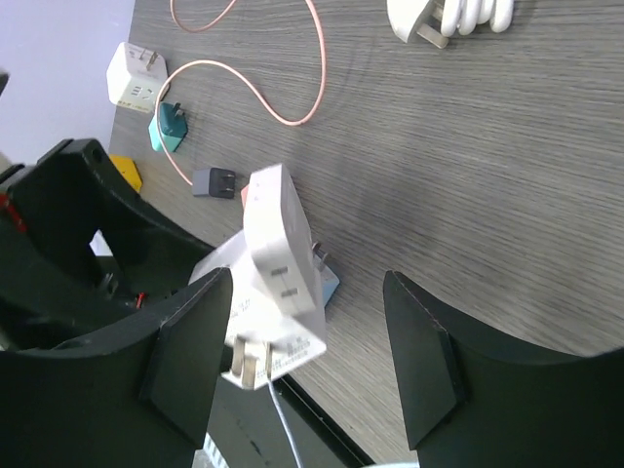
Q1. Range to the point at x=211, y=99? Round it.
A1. 41 cm

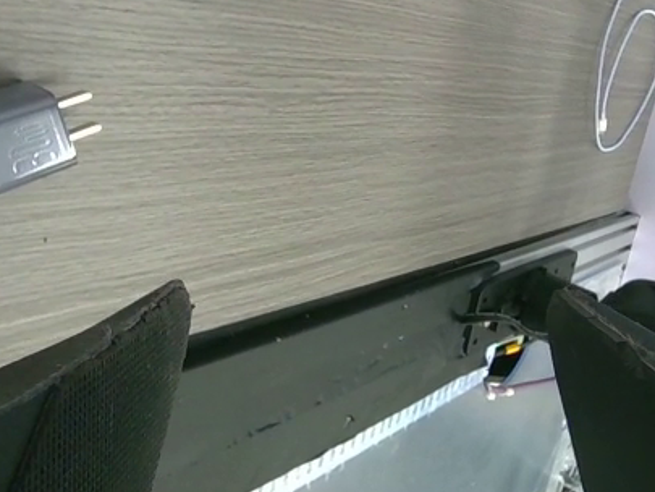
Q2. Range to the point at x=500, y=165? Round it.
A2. 50 cm

